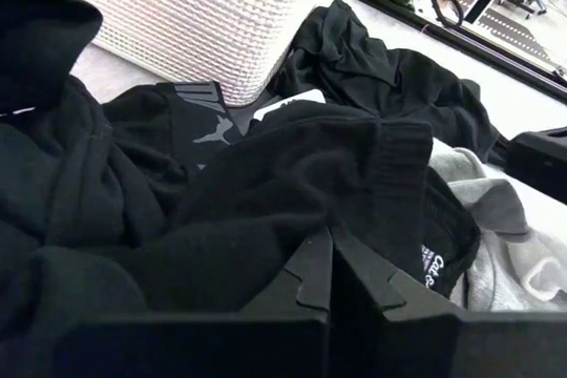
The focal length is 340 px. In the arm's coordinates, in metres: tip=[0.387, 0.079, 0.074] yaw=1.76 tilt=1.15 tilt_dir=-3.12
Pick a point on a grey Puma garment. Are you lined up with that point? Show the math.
Grey Puma garment: at (528, 274)
Where the gripper would land if lowered straight down: (316, 260)
Error right in the image ≈ 0.121 m
Error up in the image ≈ 0.024 m, after correcting for the viewing angle (in raw pixels, the point is below the landing spot)
Image right, in the arm's axes = (cos(yaw), sin(yaw)) = (cos(1.76), sin(1.76)) = (-0.188, 0.982)
Image up, in the arm's axes = (-sin(yaw), cos(yaw)) = (-0.982, -0.188)
Move = error right × image right + error up × image up = 0.121 × (-0.188, 0.982) + 0.024 × (-0.982, -0.188) = (-0.046, 0.114) m
Goal = tip + move = (0.387, 0.079) + (-0.046, 0.114) = (0.341, 0.193) m
Distance to move = √((-0.046)² + 0.114²) = 0.123 m
Lined up (within 0.02 m)? 0.123 ≥ 0.02, so no
